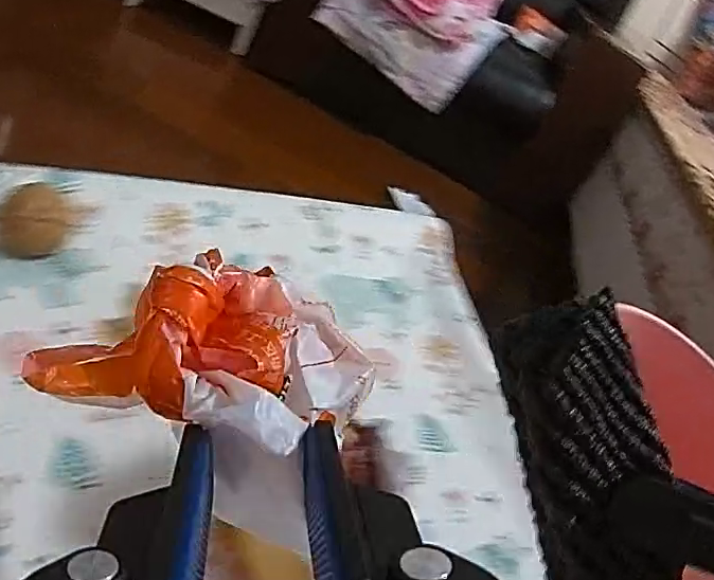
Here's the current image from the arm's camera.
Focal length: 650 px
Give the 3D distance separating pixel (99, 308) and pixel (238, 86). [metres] 1.42 m
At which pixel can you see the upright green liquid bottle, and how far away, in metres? No upright green liquid bottle in view, so I can't say.
